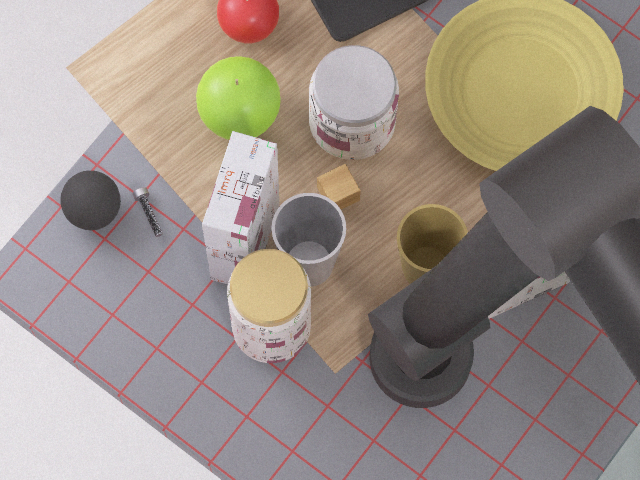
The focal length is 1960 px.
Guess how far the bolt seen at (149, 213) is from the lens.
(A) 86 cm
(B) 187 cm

B

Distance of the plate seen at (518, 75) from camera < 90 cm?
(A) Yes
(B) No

B

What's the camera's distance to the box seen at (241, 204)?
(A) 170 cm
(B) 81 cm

A

